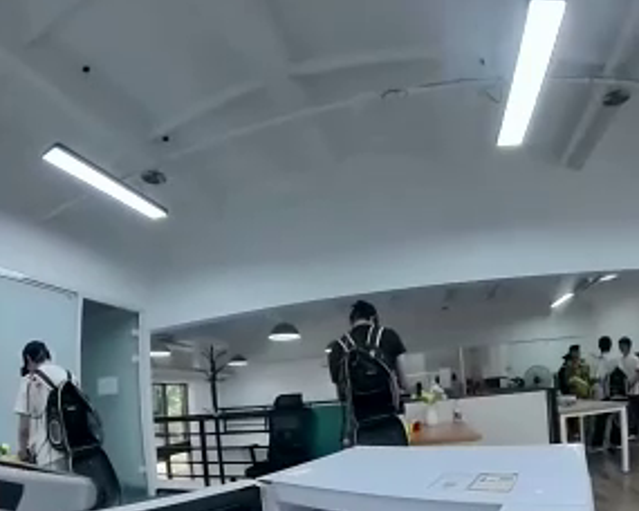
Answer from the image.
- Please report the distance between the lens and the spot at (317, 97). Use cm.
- 322.8 centimetres
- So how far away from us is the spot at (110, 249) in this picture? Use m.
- 4.074 metres
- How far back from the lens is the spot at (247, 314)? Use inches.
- 154.8 inches
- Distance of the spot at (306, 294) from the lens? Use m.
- 3.695 metres
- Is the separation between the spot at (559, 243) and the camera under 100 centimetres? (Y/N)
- N
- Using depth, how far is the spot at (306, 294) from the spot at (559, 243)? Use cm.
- 274.6 centimetres
